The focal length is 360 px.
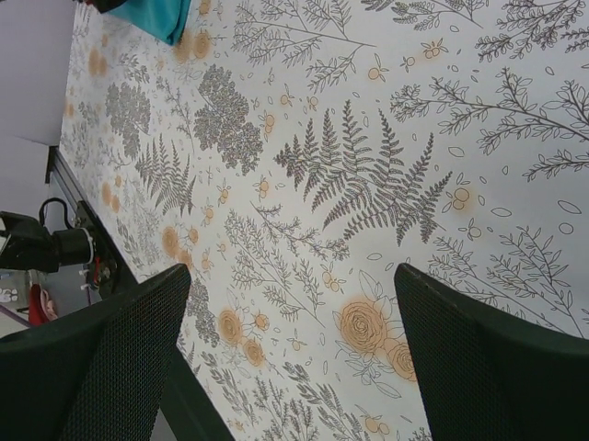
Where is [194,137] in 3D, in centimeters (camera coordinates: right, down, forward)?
(-11.4, -10.0, 41.2)

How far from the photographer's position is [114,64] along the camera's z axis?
0.542 meters

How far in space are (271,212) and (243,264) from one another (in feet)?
0.227

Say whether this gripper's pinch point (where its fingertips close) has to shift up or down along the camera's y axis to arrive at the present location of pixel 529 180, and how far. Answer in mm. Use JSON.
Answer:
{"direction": "up", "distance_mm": 43}

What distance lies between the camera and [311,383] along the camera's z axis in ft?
1.048

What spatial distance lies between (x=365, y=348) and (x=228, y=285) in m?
0.171

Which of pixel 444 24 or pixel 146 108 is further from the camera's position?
pixel 146 108

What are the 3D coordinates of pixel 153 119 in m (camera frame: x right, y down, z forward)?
(-0.186, -0.138, 0.472)

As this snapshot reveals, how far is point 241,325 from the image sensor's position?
0.381 meters

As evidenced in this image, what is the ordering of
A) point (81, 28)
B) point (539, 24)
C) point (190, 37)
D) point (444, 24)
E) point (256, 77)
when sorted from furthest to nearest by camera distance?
point (81, 28) > point (190, 37) > point (256, 77) > point (444, 24) > point (539, 24)

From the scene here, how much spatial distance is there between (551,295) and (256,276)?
242mm

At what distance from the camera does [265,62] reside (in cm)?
32.7

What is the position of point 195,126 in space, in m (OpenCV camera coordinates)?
(-0.112, -0.111, 0.408)

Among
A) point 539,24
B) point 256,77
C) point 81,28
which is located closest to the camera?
point 539,24

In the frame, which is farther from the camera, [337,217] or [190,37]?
[190,37]

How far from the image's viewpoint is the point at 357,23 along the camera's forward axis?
0.261 m

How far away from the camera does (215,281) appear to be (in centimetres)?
40.5

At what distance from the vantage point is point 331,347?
0.988 feet

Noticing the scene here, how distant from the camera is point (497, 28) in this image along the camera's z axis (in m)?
0.202

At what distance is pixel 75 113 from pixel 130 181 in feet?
0.848

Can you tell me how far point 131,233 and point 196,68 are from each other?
0.275m

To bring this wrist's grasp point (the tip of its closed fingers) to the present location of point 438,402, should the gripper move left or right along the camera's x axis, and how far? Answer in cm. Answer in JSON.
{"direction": "right", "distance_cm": 4.3}

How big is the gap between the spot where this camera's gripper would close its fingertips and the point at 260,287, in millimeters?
212

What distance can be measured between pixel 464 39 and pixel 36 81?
2.549ft

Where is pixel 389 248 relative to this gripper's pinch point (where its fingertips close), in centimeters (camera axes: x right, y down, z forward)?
(6.9, -0.2, 10.9)

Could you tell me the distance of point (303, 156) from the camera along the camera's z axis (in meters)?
0.306

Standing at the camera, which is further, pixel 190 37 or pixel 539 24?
pixel 190 37
